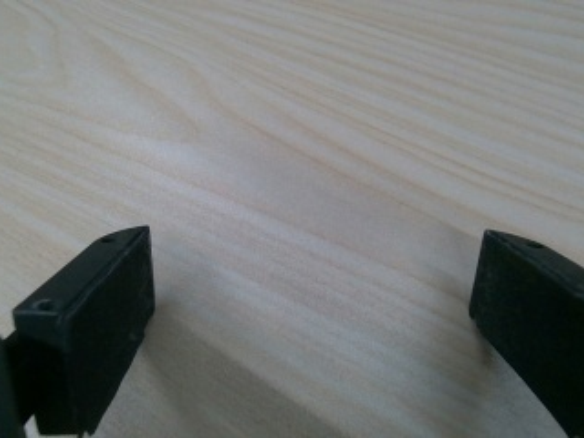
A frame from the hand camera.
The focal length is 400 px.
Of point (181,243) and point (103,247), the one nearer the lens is point (103,247).
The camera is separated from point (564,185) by 12.4 cm.
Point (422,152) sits 12.8 cm from the camera.
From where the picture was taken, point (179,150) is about 12.5 cm away.
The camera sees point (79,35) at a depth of 14.9 cm.
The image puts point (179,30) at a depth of 15.2 cm.
